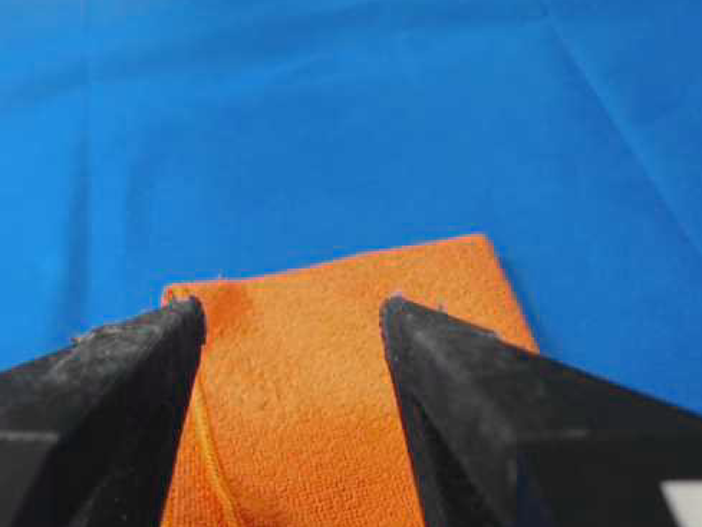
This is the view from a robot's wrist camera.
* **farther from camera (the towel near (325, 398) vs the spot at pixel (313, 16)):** spot at pixel (313, 16)
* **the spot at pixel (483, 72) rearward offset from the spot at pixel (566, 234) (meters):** 0.099
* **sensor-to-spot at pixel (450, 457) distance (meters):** 0.126
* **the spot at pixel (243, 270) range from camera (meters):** 0.429
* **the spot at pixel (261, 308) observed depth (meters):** 0.398
